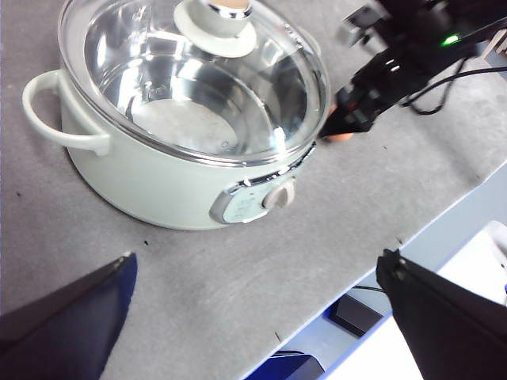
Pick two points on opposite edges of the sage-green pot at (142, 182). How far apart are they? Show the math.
Actual size ~ 24.7 cm
Edges: (25, 115), (328, 115)
Apparent size = 328 - 25 = 303 px
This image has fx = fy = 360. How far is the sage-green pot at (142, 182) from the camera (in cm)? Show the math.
Depth = focal length * actual size / apparent size = 360 * 24.7 / 303 = 29.3 cm
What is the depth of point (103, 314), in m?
0.106
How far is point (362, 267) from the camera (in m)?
0.433
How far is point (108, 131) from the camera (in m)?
0.259
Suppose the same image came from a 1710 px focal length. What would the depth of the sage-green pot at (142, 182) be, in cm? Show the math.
Depth = focal length * actual size / apparent size = 1710 * 24.7 / 303 = 139.4 cm
